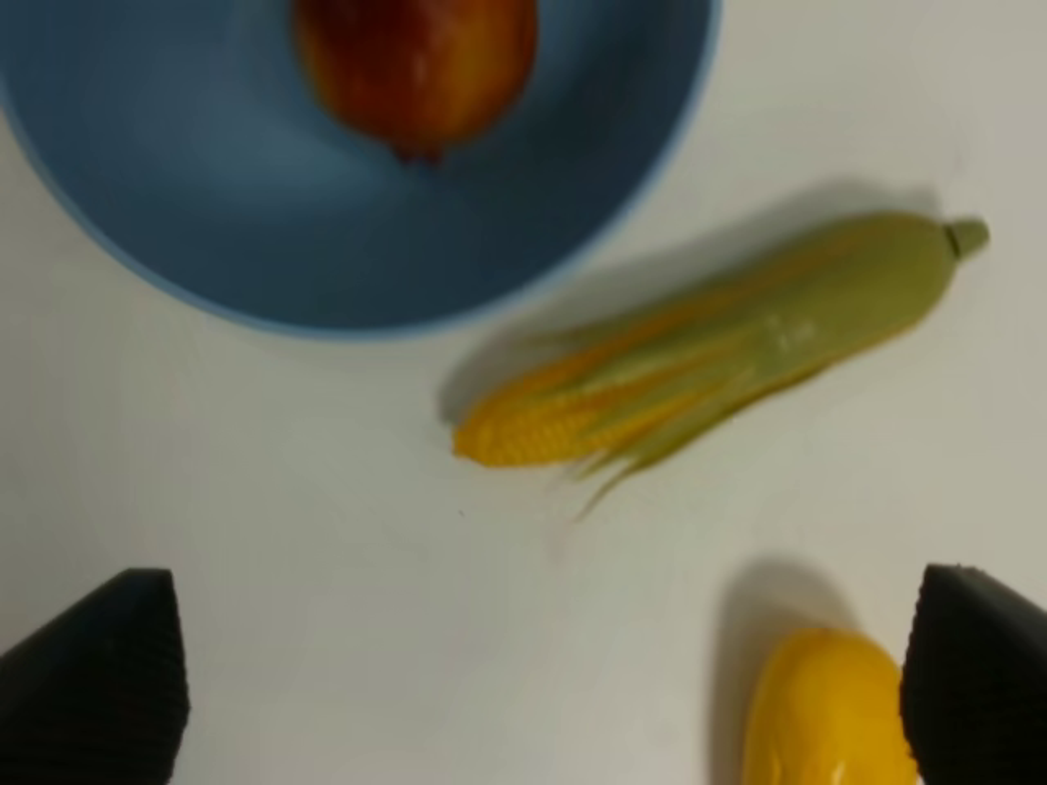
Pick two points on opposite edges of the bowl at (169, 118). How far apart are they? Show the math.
Real span ~ 16.9 cm
Edges: (38, 169), (655, 169)
Span in the image = 655 - 38 = 617 px
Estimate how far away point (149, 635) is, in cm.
10.8
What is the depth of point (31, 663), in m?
0.09
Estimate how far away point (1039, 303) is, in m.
0.38
